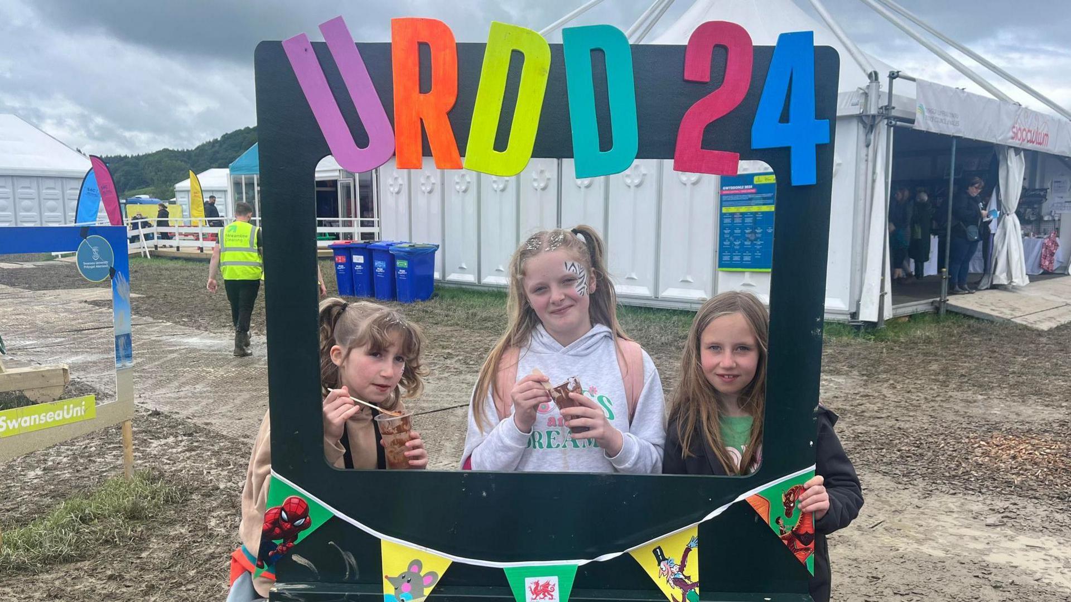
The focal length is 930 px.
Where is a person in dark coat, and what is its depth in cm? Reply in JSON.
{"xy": [739, 418], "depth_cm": 188.8}
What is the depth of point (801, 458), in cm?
162.7
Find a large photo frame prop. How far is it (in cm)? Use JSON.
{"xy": [546, 504], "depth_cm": 164.1}
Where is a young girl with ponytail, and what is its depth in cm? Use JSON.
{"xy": [348, 424], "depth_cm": 189.5}
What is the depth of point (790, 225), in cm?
156.3
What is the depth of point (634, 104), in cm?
154.6
